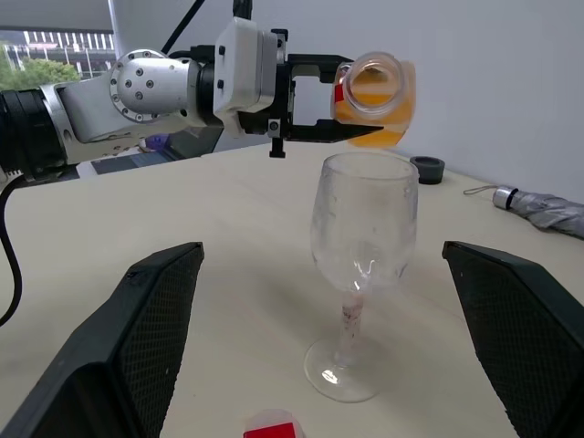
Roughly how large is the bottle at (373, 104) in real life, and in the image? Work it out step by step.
Physical size ≈ 7.2 cm
Edge pixels: (373, 52), (373, 147)
Size in the image = 147 - 52 = 95 px
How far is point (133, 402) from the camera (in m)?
0.061
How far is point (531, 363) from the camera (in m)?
0.067
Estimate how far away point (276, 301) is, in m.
0.373
